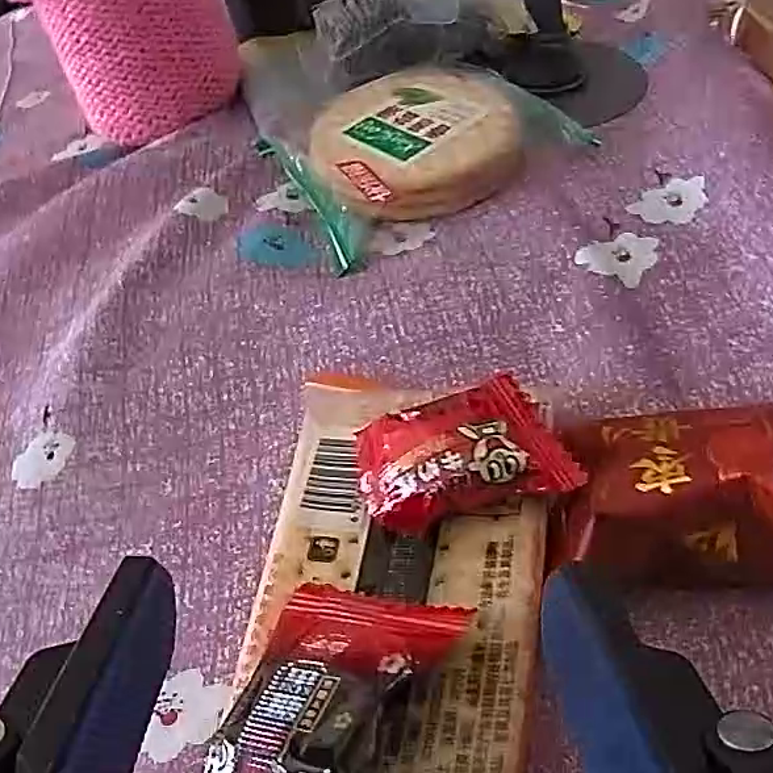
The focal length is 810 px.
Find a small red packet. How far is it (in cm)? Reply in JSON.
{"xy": [462, 468], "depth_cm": 15.0}
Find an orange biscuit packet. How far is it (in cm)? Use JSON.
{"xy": [473, 743], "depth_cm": 12.8}
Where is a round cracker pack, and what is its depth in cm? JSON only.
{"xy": [416, 146], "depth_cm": 26.7}
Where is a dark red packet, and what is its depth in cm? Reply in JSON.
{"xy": [725, 501], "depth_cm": 13.6}
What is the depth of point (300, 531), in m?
0.166
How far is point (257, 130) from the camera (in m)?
0.330
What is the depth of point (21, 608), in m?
0.189
